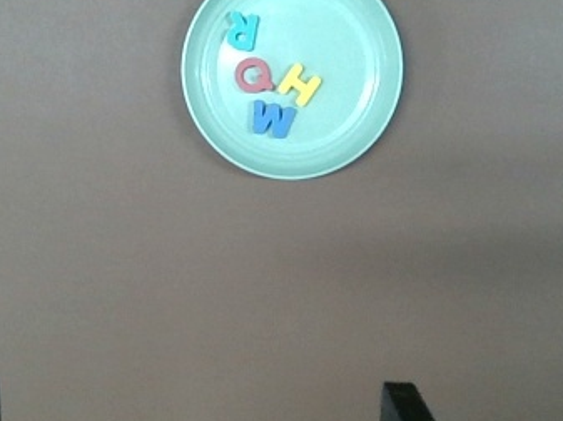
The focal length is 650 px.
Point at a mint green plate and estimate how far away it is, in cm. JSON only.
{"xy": [353, 20], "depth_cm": 59.2}
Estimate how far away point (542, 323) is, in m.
0.629
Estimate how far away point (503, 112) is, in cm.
60.5
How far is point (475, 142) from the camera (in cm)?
61.0
